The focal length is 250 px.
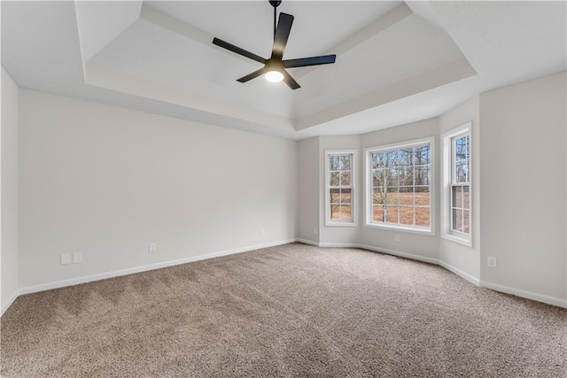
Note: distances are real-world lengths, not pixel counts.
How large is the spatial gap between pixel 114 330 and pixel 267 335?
52.6 inches

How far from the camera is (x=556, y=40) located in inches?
83.0

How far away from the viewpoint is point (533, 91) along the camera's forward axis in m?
2.82

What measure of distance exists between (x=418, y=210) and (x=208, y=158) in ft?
12.8

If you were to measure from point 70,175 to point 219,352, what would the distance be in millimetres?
2994

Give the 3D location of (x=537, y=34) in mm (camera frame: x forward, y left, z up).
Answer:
(2031, -2051, 1253)

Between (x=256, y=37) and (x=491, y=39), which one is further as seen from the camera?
(x=256, y=37)

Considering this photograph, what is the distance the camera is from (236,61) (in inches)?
134

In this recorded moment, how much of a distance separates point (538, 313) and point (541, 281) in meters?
0.48

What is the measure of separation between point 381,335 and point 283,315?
89 cm

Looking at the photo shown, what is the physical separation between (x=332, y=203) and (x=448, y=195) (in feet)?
7.21

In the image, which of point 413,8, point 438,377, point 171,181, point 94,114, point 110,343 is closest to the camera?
point 438,377

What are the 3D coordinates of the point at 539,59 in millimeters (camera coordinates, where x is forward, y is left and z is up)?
(2420, -2460, 1245)

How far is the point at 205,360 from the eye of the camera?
5.92ft

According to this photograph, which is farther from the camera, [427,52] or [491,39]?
[427,52]

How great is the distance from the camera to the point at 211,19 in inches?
106

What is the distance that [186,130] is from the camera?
4.25 metres

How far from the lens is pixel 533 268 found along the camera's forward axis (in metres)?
2.83

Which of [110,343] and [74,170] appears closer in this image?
[110,343]

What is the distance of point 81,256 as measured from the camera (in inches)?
130

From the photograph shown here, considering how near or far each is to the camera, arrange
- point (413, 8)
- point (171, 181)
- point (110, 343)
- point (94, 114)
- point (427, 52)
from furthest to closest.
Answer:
point (171, 181) > point (94, 114) > point (427, 52) > point (413, 8) > point (110, 343)

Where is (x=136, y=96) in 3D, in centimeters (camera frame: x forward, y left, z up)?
(328, 191, 120)

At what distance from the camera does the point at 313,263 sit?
164 inches
